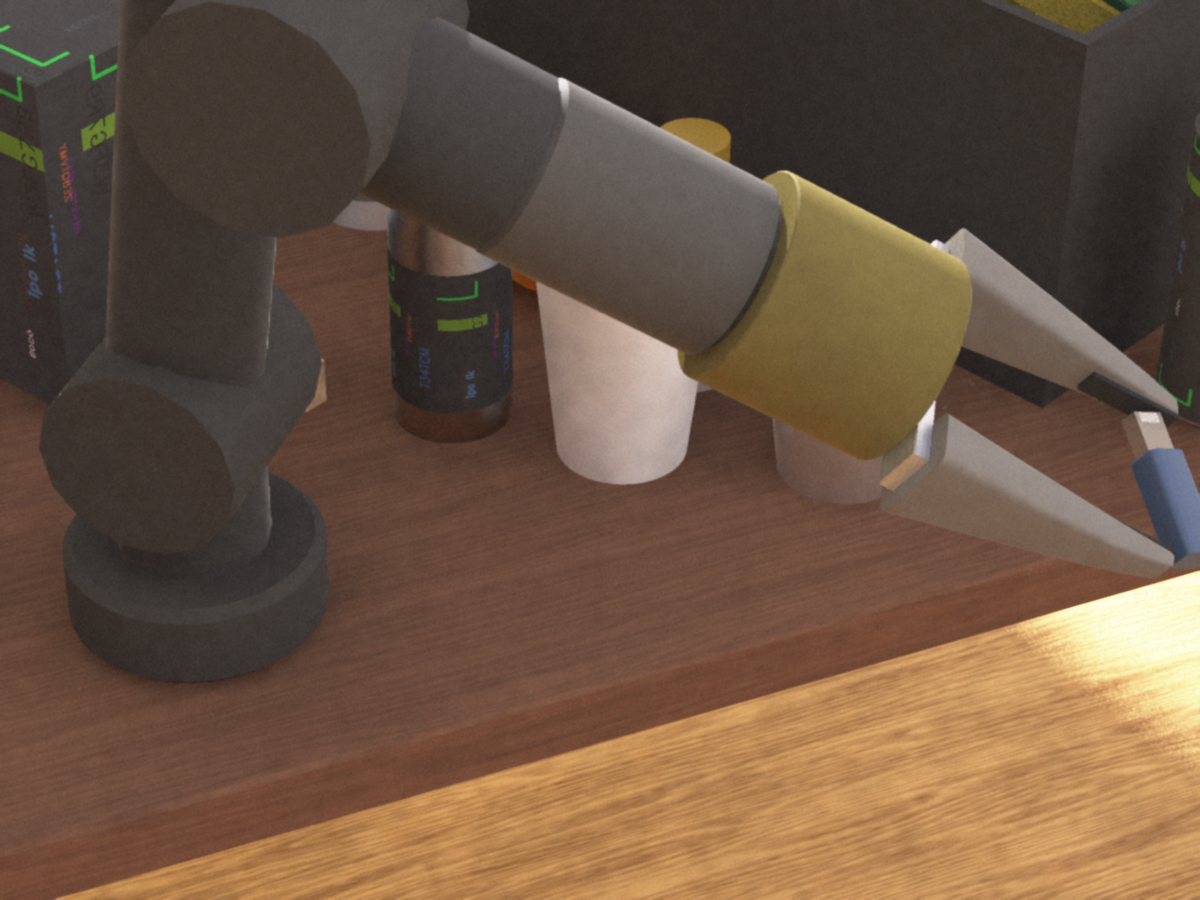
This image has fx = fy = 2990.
When you look at this photo, can you tell me which of the two, the plug at <1165, 487> or the bottle at <448, 335>, is positioned farther away from the camera that took it?
The bottle
For this image, determine the depth of the point at <1103, 183>.
119.6 centimetres
From the viewpoint of this shot, is the point at <36, 395> under 290 centimetres away? (yes/no)
Yes
From the camera's viewpoint, is the point at <695, 247> closer in than the point at <4, 326>? (yes/no)
Yes
Compared with the point at <1094, 101>, is the point at <474, 173> closer to the camera? (yes/no)
Yes
